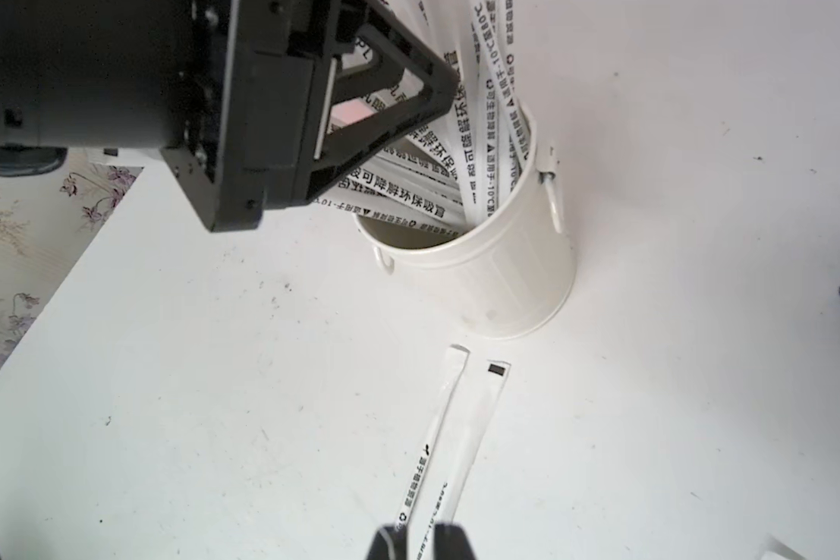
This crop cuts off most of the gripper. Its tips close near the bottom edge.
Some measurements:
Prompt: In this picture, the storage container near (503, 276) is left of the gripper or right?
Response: Right for the storage container near (503, 276).

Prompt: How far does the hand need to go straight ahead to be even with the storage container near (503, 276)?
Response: Approximately 16.1 cm.

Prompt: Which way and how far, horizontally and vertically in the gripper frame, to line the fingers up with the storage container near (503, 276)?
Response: The gripper should go 4.5 cm right and 3.1 cm down.

